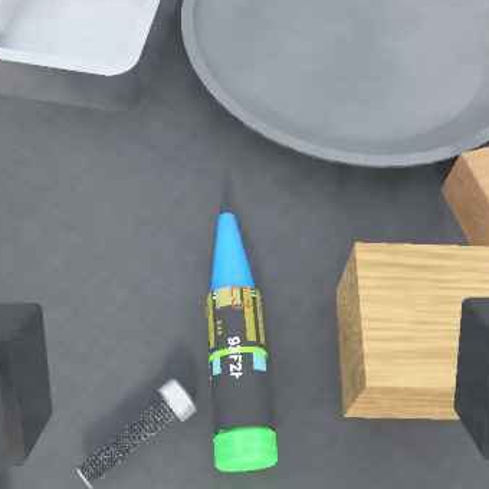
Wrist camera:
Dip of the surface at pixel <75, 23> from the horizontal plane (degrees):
0
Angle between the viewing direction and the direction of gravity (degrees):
28
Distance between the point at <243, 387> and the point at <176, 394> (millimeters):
21
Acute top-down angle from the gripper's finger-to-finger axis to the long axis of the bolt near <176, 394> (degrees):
41
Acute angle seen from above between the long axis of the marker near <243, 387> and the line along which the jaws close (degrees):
85
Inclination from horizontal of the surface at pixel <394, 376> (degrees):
0
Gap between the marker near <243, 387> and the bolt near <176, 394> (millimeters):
5
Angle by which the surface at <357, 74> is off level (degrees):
0
